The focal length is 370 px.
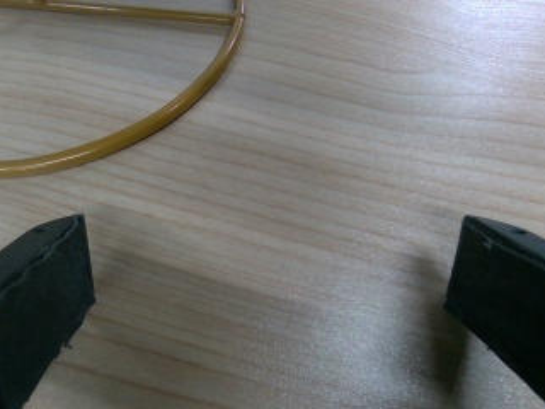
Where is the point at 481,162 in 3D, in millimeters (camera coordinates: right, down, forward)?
(70, -14, 132)

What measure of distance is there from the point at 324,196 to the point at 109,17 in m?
0.12

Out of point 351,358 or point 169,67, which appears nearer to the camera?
point 351,358

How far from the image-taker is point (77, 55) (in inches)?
5.60

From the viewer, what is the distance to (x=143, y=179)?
119 mm

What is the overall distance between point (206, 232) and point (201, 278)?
1.5 cm

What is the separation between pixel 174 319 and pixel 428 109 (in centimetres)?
11.5

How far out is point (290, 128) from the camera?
13.4 cm

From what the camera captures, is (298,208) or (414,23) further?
(414,23)

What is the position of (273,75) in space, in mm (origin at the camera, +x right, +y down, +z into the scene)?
(0, -50, 145)

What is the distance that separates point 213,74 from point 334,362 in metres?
0.11

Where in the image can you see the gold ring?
(131, 137)

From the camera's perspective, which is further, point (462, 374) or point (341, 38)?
point (341, 38)

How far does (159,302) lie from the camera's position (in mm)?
101

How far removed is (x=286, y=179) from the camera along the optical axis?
4.86 inches

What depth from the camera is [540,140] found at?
138 mm

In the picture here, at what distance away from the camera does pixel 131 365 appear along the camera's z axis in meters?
0.09

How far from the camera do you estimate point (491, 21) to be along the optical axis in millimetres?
169
